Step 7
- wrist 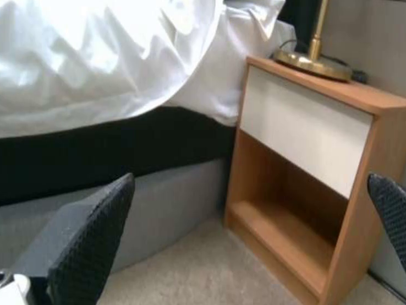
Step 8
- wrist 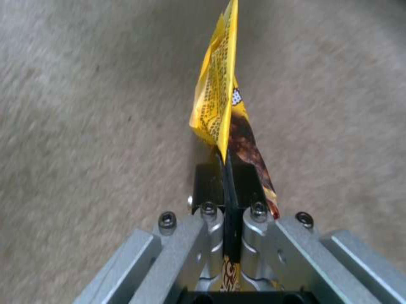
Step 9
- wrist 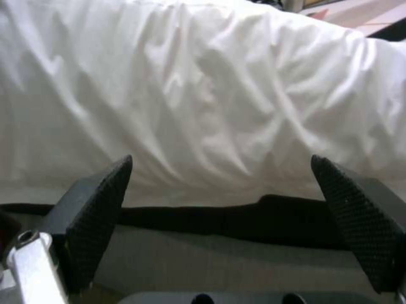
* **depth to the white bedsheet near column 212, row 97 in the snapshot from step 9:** 317 millimetres
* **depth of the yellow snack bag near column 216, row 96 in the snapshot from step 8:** 139 millimetres
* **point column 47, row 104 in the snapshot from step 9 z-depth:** 300 millimetres
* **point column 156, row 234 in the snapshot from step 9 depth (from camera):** 458 millimetres
